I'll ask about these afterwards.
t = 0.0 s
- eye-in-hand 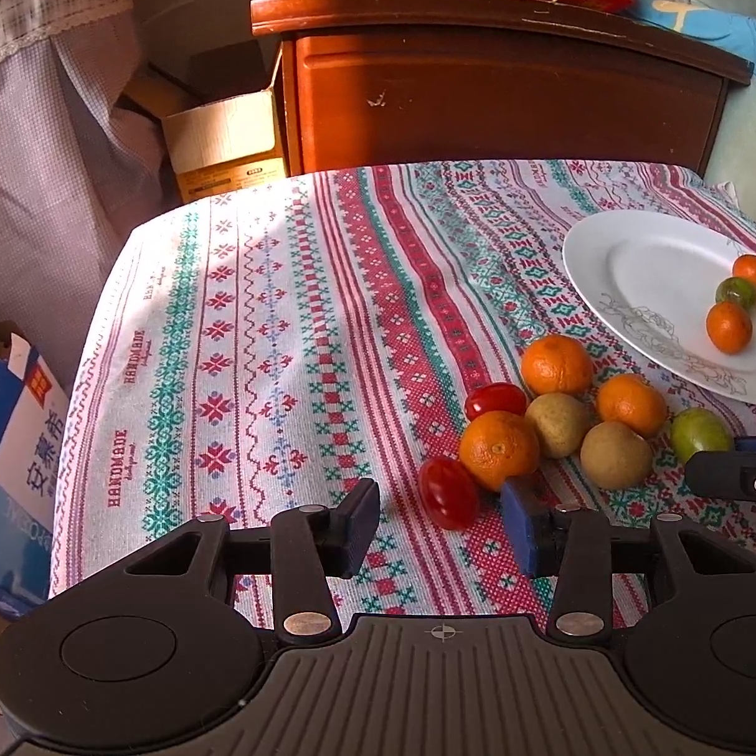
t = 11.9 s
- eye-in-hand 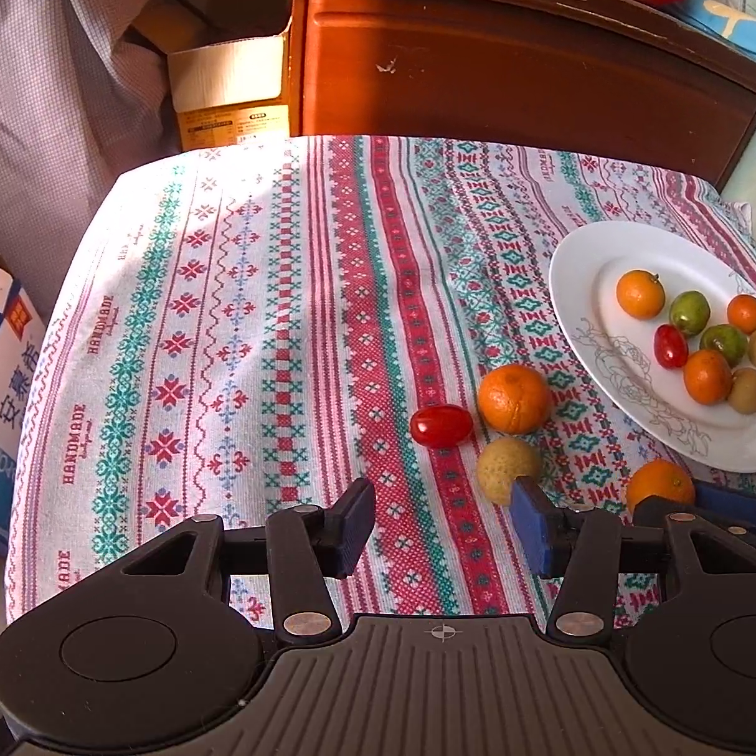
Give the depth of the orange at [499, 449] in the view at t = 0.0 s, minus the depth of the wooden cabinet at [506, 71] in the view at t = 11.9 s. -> -13.6 cm
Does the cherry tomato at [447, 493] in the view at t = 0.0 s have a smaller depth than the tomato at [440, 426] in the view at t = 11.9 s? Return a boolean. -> True
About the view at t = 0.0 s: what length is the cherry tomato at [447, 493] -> 3.0 cm
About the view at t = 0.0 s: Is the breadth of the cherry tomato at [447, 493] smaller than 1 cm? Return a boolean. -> False
